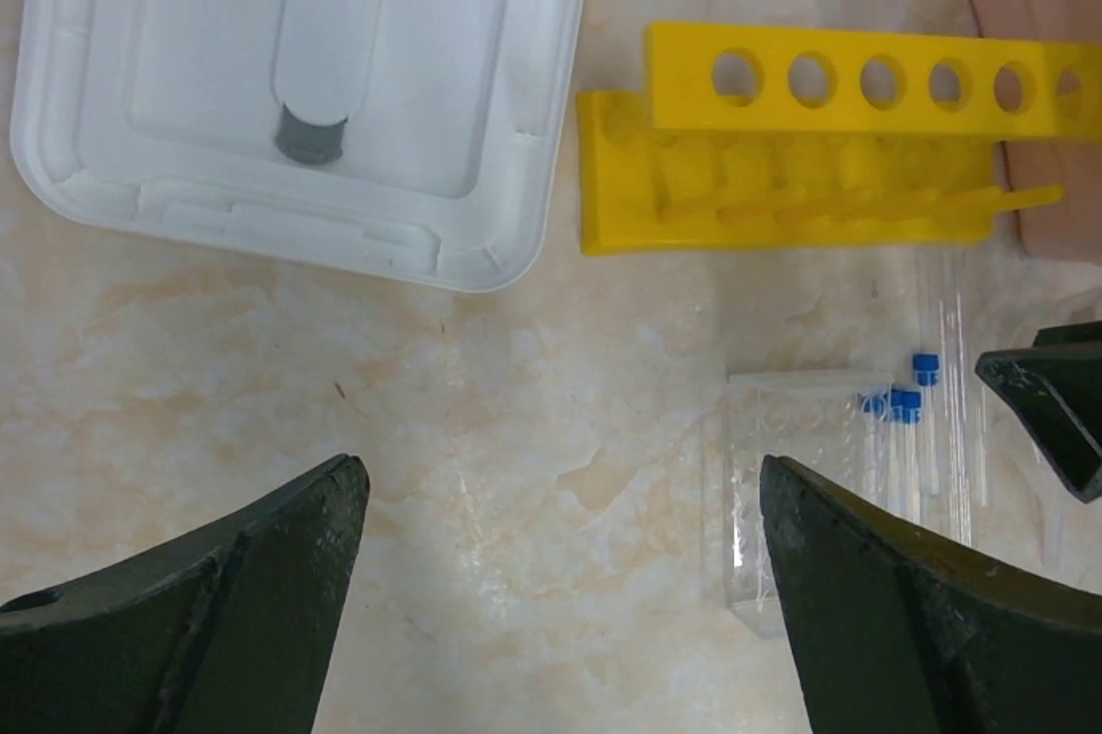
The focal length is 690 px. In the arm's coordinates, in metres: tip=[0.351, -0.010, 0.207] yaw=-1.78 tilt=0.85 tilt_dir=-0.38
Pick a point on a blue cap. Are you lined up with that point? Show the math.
Blue cap: pixel (923, 360)
Where the gripper would land, going straight down: (484, 407)
Offset right in the image ≈ 0.248 m
Offset up in the image ≈ 0.025 m
Image right, in the arm's axes = (cos(yaw), sin(yaw)) = (cos(-1.78), sin(-1.78)) = (-0.208, -0.978)
Image up, in the arm's axes = (-sin(yaw), cos(yaw)) = (0.978, -0.208)
Move = offset right × image right + offset up × image up = 0.248 × (-0.208, -0.978) + 0.025 × (0.978, -0.208) = (-0.027, -0.248) m
Goal = tip + move = (0.351, -0.010) + (-0.027, -0.248) = (0.324, -0.258) m
Distance to move = √((-0.027)² + (-0.248)²) = 0.249 m
Lined up (within 0.02 m)? 0.249 ≥ 0.02, so no
